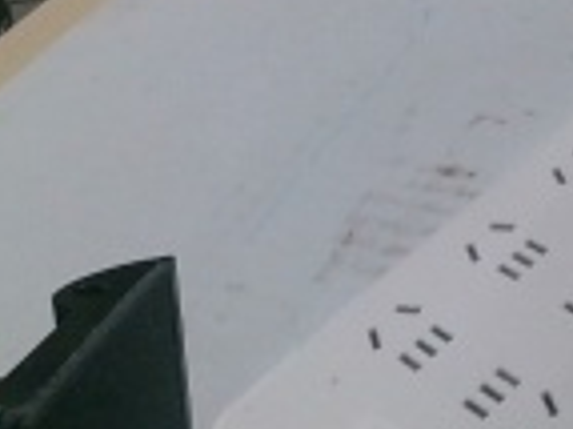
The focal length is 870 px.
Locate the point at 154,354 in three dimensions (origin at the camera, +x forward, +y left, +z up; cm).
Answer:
(9.9, 1.4, -1.6)

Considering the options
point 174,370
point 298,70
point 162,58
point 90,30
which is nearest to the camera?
point 174,370

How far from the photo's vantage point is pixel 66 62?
0.490 meters

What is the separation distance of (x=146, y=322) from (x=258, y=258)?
236mm

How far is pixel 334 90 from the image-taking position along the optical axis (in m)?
0.402

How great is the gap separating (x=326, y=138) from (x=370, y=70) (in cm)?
4.9

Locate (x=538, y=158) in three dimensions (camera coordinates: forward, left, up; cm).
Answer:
(28.5, -8.5, 1.9)

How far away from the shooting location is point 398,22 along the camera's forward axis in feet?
1.408

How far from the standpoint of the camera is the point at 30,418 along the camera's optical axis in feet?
0.243

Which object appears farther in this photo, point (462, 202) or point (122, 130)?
point (122, 130)

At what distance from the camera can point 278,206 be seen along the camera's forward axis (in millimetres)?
353

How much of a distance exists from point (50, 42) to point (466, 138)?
270mm

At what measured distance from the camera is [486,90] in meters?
0.371

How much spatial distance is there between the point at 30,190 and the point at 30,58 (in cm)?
13.0

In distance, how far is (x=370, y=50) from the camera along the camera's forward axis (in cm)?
41.8

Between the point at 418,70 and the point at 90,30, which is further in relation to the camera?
the point at 90,30

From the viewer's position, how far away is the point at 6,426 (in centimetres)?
7.3

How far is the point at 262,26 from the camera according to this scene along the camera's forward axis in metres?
0.462

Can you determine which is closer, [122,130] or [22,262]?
[22,262]

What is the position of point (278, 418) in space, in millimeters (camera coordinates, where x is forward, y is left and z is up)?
(238, 2, -56)

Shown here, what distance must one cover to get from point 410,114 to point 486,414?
0.592 ft

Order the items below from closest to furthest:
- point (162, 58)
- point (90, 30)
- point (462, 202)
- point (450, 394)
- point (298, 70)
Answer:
1. point (450, 394)
2. point (462, 202)
3. point (298, 70)
4. point (162, 58)
5. point (90, 30)

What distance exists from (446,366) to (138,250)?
0.162 metres
